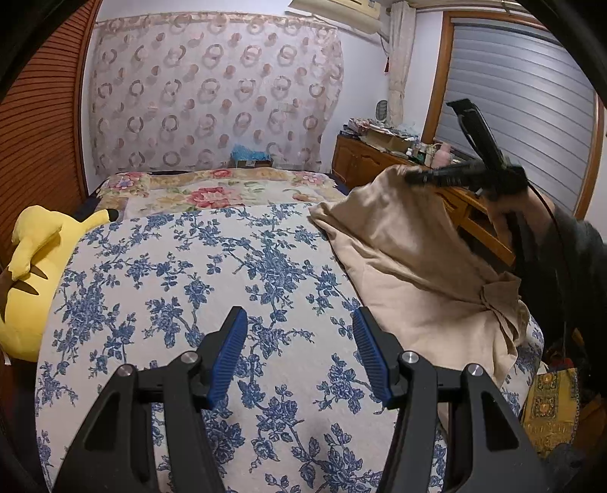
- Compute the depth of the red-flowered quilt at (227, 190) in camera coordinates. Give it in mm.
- The depth is 1111 mm.
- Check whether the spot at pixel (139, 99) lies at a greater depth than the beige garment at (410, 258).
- Yes.
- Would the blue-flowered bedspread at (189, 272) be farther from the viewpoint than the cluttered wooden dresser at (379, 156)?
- No.
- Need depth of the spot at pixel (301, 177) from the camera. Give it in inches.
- 55.9 in or so.
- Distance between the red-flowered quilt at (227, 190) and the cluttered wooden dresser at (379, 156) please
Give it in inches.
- Close to 48.2 in.
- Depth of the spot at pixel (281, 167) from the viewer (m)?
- 2.083 m from the camera.
